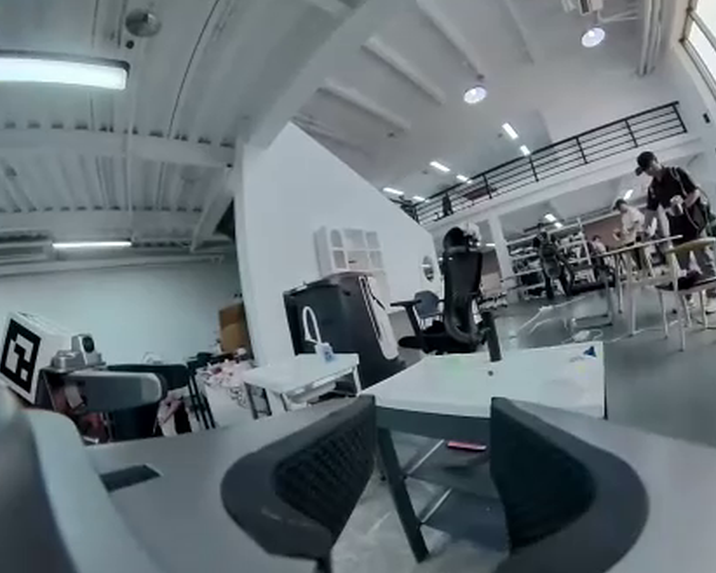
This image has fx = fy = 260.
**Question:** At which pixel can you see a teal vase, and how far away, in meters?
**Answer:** Can't see any teal vase

**Question:** Estimate how far the table at <514, 382> lies from the surface at <605, 51> in the physical scene. [meters] Roughly is fine.
**Answer:** 7.8

